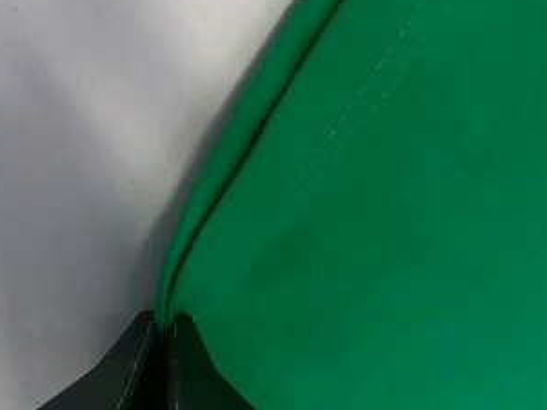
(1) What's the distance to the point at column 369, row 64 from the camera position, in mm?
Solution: 138
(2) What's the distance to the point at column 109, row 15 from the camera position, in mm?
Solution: 113
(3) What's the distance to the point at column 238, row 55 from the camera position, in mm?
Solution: 126
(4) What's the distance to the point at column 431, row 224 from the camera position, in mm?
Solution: 163
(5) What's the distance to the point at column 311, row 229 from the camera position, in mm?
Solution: 151
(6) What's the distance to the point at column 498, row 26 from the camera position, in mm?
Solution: 145
